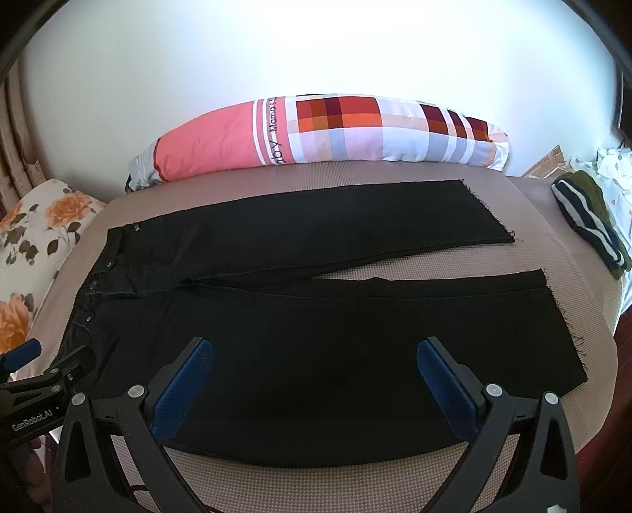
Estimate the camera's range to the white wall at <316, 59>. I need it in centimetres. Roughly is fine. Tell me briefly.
I'd estimate 41 cm.
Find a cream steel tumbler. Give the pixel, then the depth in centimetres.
This photo doesn't show any cream steel tumbler.
